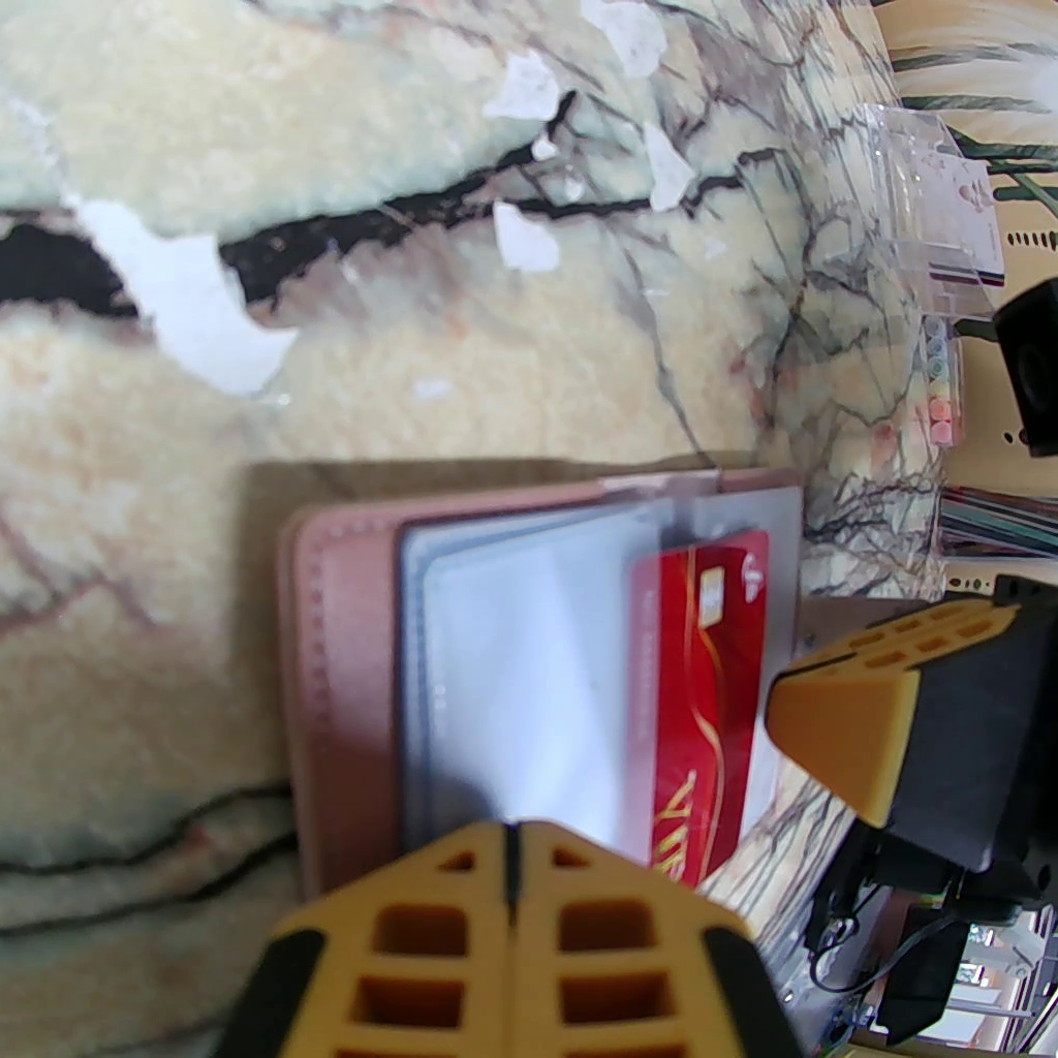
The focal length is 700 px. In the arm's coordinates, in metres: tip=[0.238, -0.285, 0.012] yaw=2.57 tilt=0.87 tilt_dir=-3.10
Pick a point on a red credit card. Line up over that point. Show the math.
Red credit card: pixel (711, 586)
Where the gripper would land: (438, 810)
Error right in the image ≈ 0.059 m
Error up in the image ≈ 0.030 m
Image right, in the arm's axes = (cos(yaw), sin(yaw)) = (cos(2.57), sin(2.57)) = (-0.841, 0.541)
Image up, in the arm's axes = (-sin(yaw), cos(yaw)) = (-0.541, -0.841)
Move = error right × image right + error up × image up = 0.059 × (-0.841, 0.541) + 0.030 × (-0.541, -0.841) = (-0.066, 0.007) m
Target = tip + move = (0.238, -0.285) + (-0.066, 0.007) = (0.172, -0.278) m
Distance to move = √((-0.066)² + 0.007²) = 0.066 m
Lined up before the move (within 0.02 m)? 0.066 ≥ 0.02, so no
